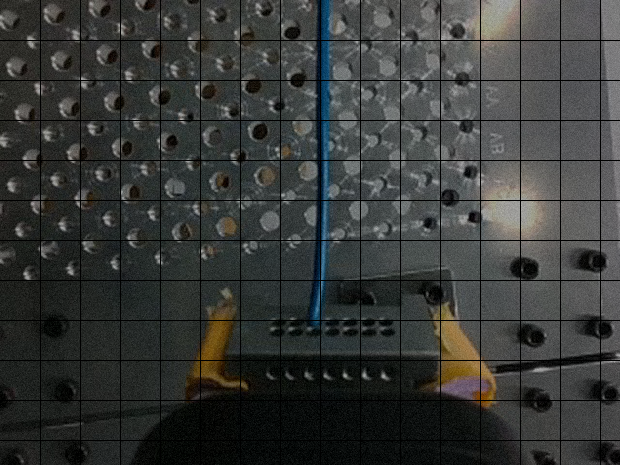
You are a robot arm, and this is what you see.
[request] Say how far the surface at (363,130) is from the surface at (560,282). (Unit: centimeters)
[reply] 11.0
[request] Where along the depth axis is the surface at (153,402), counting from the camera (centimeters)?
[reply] 26.7
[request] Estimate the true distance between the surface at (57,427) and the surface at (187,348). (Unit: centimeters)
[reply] 7.1
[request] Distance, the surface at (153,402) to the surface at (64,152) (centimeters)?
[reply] 11.9
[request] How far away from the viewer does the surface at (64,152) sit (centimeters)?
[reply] 26.1
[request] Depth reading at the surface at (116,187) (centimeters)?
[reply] 26.1
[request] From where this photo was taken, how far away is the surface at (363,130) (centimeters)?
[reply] 25.6
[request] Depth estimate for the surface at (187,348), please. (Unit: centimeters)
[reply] 26.5
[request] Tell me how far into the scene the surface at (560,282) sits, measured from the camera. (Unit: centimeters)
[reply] 25.8
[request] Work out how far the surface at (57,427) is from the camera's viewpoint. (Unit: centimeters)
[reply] 26.9
